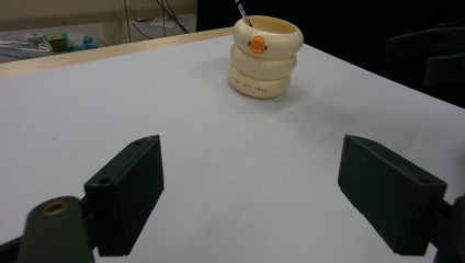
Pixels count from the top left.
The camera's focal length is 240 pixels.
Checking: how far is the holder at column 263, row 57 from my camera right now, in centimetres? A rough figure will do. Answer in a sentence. Relative to the camera, the holder at column 263, row 57 sits at a depth of 32 centimetres.
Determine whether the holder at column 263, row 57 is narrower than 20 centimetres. Yes
